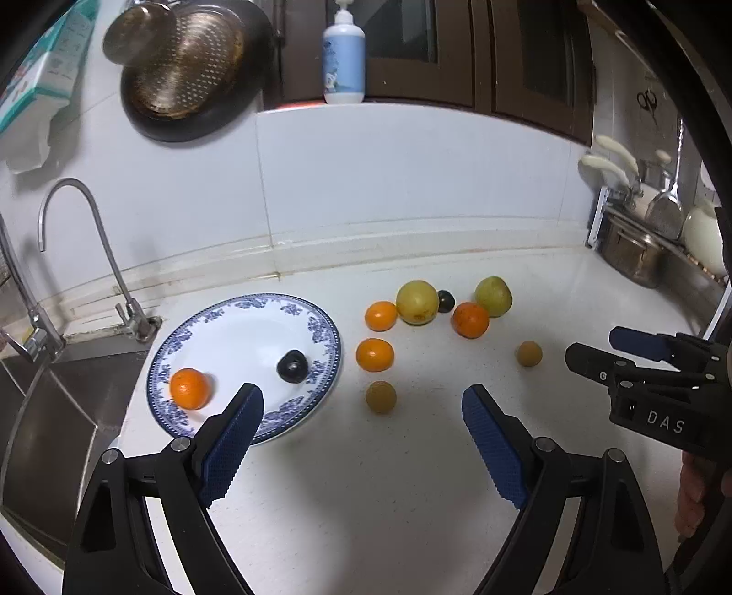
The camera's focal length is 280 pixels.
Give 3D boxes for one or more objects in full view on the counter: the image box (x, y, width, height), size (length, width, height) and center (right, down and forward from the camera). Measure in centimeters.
yellow-green round fruit: [366, 381, 31, 33]; [2.4, 2.1, 2.1]; [1.3, 8.5, 22.3] cm

